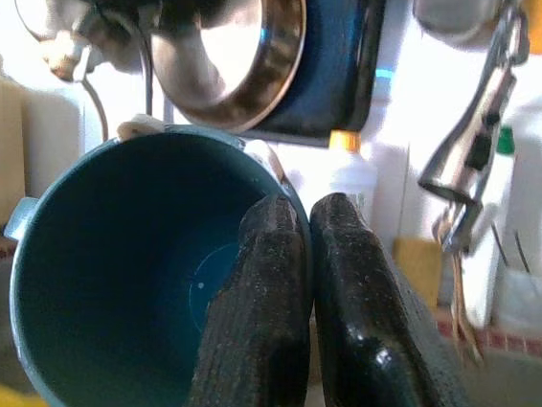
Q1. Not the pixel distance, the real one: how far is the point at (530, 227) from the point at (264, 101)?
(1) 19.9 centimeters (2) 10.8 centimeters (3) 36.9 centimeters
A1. (3)

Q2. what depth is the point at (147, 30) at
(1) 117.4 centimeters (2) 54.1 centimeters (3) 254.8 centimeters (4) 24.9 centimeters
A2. (2)

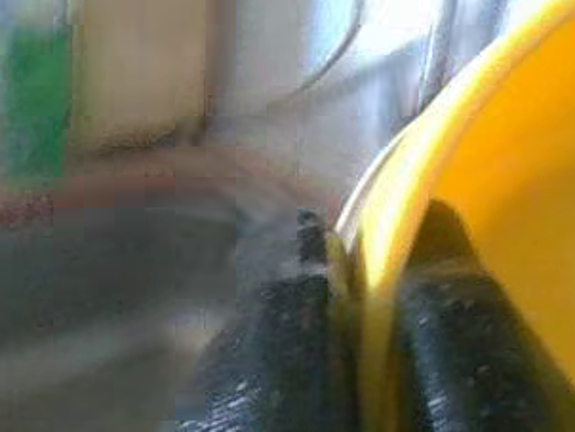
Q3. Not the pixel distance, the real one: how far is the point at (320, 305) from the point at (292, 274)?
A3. 0.5 centimeters

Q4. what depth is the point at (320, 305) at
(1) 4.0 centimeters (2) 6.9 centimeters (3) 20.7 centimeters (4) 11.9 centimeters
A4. (2)

